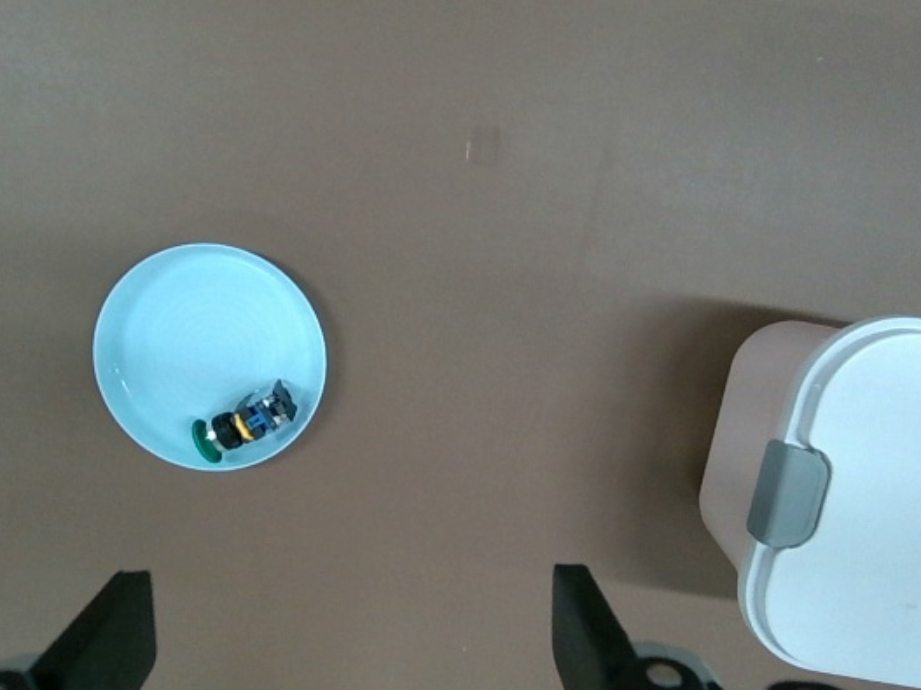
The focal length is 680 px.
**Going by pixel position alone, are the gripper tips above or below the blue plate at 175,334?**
below

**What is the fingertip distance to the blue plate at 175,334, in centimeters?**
42.8

